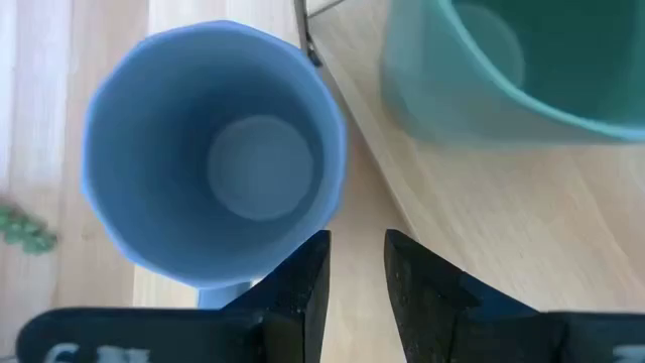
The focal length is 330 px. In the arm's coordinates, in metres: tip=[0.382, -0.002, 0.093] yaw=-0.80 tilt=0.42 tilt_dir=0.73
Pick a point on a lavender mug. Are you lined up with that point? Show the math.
Lavender mug: at (218, 151)
Where the gripper would land: (339, 224)
Offset right in the image ≈ -0.076 m
Offset up in the image ≈ 0.046 m
Image right, in the arm's axes = (cos(yaw), sin(yaw)) = (cos(-0.80), sin(-0.80)) = (0.697, -0.717)
Image up, in the arm's axes = (-sin(yaw), cos(yaw)) = (0.717, 0.697)
Move = offset right · image right + offset up · image up = -0.076 · (0.697, -0.717) + 0.046 · (0.717, 0.697) = (-0.020, 0.087) m
Goal = tip + move = (0.382, -0.002) + (-0.020, 0.087) = (0.362, 0.085) m
Distance to move = √((-0.020)² + 0.087²) = 0.089 m
Lined up (within 0.02 m)? 0.089 ≥ 0.02, so no
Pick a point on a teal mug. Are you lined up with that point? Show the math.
Teal mug: at (514, 61)
Where the gripper would land: (339, 224)
Offset right in the image ≈ 0.093 m
Offset up in the image ≈ 0.088 m
Image right, in the arm's axes = (cos(yaw), sin(yaw)) = (cos(-0.80), sin(-0.80)) = (0.697, -0.717)
Image up, in the arm's axes = (-sin(yaw), cos(yaw)) = (0.717, 0.697)
Move = offset right · image right + offset up · image up = 0.093 · (0.697, -0.717) + 0.088 · (0.717, 0.697) = (0.128, -0.005) m
Goal = tip + move = (0.382, -0.002) + (0.128, -0.005) = (0.510, -0.007) m
Distance to move = √(0.128² + (-0.005)²) = 0.128 m
Lined up (within 0.02 m)? 0.128 ≥ 0.02, so no
